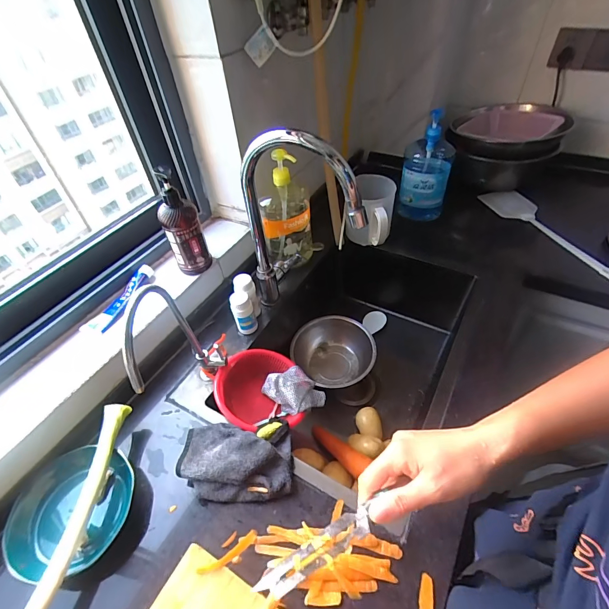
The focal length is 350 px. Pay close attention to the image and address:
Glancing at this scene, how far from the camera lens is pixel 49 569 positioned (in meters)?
0.45

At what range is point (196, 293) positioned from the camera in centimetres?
76.0

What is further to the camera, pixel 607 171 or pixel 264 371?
pixel 607 171

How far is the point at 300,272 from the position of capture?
0.89 m

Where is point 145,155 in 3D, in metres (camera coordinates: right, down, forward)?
(-0.329, -0.307, 0.731)

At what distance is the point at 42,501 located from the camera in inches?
20.90

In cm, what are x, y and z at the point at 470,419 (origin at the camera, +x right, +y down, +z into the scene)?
(27.1, 18.8, 58.0)

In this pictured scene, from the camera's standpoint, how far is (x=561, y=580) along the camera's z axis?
0.27 m

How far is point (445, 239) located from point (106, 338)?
93.2 centimetres

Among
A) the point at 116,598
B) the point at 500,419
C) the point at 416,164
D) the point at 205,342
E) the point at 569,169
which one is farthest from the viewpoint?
the point at 569,169

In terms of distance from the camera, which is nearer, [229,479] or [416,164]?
[229,479]

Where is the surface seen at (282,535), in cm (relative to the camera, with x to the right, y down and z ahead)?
(-3.0, 31.9, 49.0)

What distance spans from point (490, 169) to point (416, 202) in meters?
0.26

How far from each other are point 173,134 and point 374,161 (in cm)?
72.3

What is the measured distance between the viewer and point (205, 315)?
2.538ft

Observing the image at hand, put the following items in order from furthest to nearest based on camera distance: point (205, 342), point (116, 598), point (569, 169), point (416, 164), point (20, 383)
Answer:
point (569, 169)
point (416, 164)
point (205, 342)
point (20, 383)
point (116, 598)

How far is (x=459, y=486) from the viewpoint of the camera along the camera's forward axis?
0.974 feet

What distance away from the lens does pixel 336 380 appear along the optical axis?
884 millimetres

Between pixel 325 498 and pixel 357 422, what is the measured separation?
26.2cm

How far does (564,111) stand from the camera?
1003mm

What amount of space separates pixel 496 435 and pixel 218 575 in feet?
1.26

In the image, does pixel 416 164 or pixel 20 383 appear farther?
pixel 416 164

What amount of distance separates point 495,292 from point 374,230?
0.30 m
